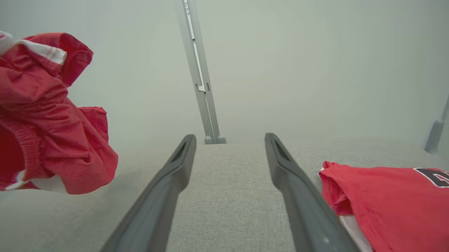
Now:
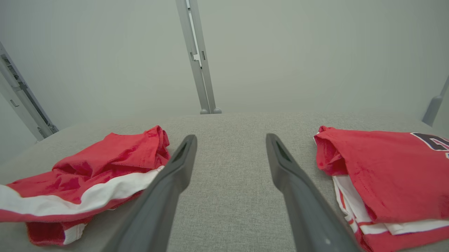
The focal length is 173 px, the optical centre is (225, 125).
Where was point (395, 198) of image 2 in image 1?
[401, 241]
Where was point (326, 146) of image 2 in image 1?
[331, 185]
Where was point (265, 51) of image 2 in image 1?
[266, 82]
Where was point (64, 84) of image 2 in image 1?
hidden
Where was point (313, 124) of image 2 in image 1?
[317, 156]
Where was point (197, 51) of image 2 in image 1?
[202, 83]
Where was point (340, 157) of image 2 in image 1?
[345, 198]
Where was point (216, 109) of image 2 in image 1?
[220, 136]
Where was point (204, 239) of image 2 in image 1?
out of view
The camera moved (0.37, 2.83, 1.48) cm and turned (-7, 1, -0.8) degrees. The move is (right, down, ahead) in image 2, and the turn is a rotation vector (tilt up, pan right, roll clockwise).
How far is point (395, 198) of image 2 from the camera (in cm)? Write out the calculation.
In image 1: (401, 241)
Lens distortion: too large to triangulate
Depth: about 17.8 cm
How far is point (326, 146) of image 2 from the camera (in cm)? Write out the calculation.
In image 1: (331, 185)
Lens distortion: small
Without the rotation = (331, 185) rotated by (7, -1, 0.8) degrees = (323, 163)
Shift in y = 163 - 146 = 17 px
Pixels from centre = 163 - 125 = 38 px
Depth = (focal length * move down - pixels from centre * move ahead) / shift = (173 * 2.83 - 38 * 1.48) / 17 = (489.59 - 56.24) / 17 = 433.35 / 17 = 25.5 cm
